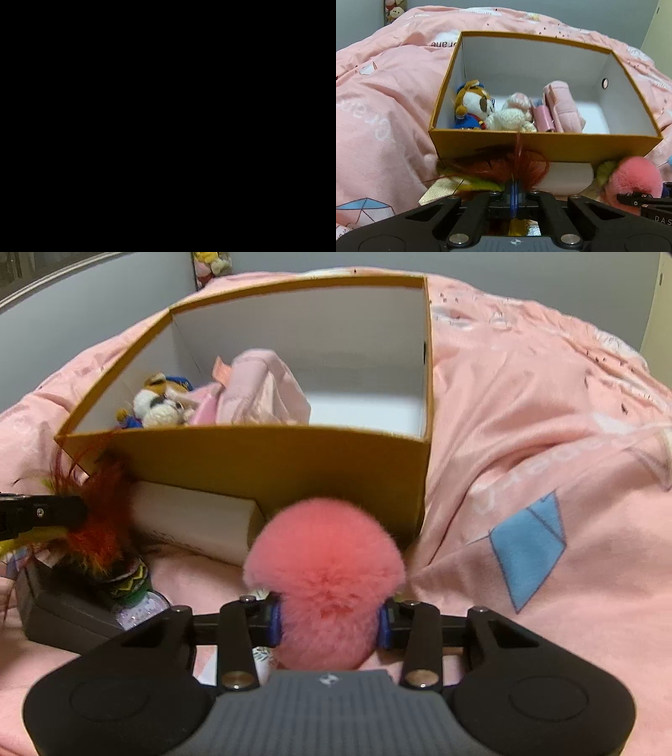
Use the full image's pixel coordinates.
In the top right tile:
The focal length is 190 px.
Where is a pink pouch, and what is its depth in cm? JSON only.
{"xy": [562, 106], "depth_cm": 25.1}
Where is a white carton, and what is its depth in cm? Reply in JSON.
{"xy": [565, 180], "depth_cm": 23.2}
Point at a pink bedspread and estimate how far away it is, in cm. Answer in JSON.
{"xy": [375, 109], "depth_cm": 15.9}
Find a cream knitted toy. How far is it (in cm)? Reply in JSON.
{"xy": [511, 119], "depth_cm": 23.8}
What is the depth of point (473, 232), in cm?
6.4
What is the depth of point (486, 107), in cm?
26.9
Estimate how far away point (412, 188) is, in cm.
18.2
